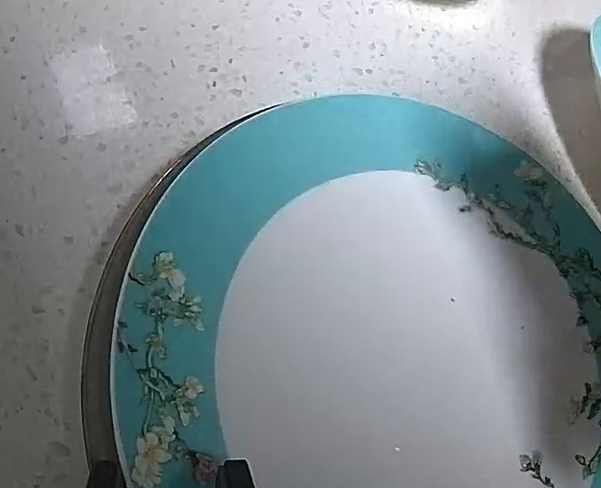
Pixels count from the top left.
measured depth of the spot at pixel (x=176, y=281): 13.4 centimetres.
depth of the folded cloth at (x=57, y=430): Not in frame.
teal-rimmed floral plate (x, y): (x=383, y=375)
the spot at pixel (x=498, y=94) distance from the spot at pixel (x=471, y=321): 11.7 centimetres.
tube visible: No.
